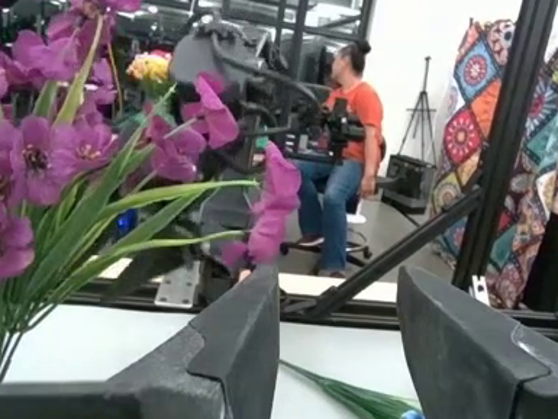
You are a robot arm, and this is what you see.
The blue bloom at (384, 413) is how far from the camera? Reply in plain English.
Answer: From the lens, the blue bloom at (384, 413) is about 50.2 cm away.
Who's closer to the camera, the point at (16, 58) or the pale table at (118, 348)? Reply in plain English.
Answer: Of the point at (16, 58) and the pale table at (118, 348), the one in front from the camera's view is the point at (16, 58).
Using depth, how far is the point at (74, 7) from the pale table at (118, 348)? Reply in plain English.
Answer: The point at (74, 7) and the pale table at (118, 348) sit about 44.1 cm from each other.
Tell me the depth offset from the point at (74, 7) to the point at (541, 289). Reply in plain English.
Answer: How much farther the point at (541, 289) is than the point at (74, 7) from the camera: 243.7 cm.
